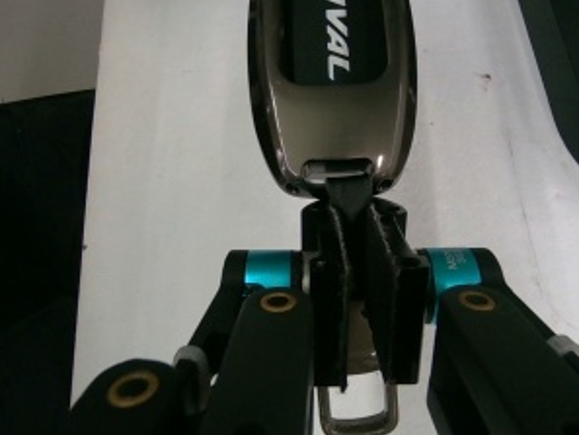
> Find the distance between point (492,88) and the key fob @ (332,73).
224 millimeters
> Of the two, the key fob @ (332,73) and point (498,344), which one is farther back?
the key fob @ (332,73)
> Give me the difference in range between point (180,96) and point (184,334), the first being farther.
45 millimeters
